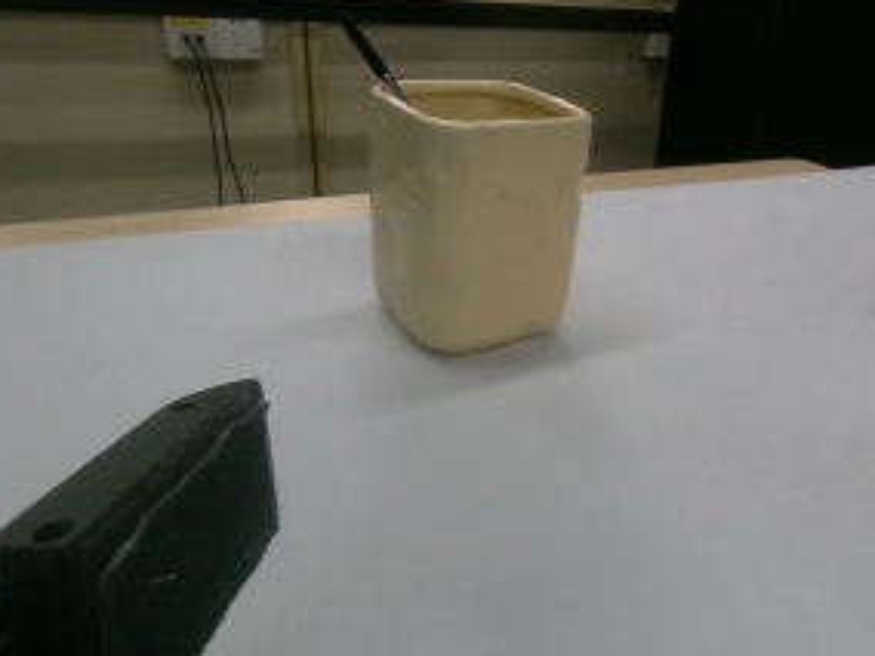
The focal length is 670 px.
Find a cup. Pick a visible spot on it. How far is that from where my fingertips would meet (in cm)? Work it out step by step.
Where the fingertips would meet: pixel (575, 404), depth ≈ 11.4 cm
Cup: pixel (482, 214), depth ≈ 27.6 cm
Ahead = object depth - fingertip depth = 27.6 - 11.4 = 16.2 cm
Right of the fingertips ≈ -2.5 cm
Down from the fingertips ≈ -6.8 cm
Distance = √(ahead² + right² + down²) = √(16.2² + (-2.5)² + (-6.8)²) = 17.7 cm
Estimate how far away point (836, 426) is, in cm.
29.8
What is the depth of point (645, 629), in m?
0.200
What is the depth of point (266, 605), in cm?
19.5
